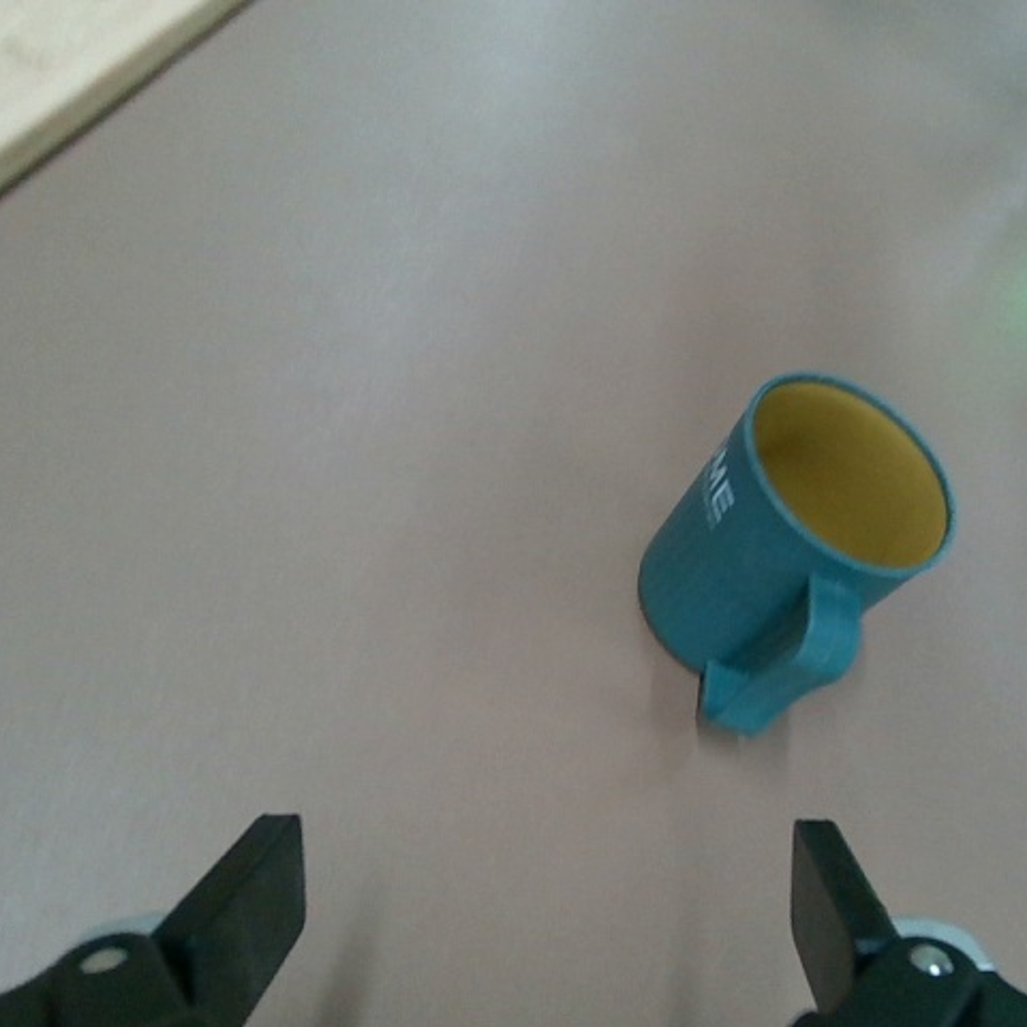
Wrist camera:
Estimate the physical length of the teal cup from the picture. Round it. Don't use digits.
twelve centimetres
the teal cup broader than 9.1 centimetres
no
